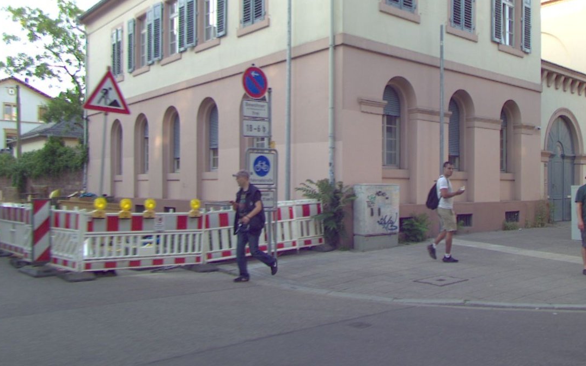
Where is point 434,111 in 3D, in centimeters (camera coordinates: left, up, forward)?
(-369, 179, 1385)

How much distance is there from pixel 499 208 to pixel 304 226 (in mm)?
6601

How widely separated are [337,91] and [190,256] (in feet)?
15.7

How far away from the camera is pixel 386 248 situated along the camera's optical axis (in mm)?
11953

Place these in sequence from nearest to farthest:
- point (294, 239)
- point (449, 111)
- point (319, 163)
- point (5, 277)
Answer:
point (5, 277), point (294, 239), point (319, 163), point (449, 111)

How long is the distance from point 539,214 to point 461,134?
441cm

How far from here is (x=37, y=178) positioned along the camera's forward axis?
3169 cm

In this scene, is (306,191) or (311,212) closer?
(311,212)

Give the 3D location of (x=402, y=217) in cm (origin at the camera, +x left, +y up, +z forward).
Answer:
(-273, -82, 1331)

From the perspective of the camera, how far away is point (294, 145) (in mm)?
13245

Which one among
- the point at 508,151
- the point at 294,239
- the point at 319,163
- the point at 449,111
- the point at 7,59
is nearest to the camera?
the point at 294,239

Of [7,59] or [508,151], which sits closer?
[508,151]

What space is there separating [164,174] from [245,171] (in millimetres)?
10822

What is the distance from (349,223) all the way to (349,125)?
2.09m

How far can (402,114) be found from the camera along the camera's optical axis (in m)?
13.7

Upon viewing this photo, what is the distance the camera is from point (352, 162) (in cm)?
1204

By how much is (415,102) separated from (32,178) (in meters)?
26.2

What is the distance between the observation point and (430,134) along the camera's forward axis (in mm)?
13832

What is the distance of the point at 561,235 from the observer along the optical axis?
14.7m

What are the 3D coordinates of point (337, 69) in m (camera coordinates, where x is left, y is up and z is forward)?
(-1.01, 2.43, 12.00)

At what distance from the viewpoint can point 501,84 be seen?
15.9m

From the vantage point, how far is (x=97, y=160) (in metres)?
24.0

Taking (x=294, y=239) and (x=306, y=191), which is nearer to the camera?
(x=294, y=239)
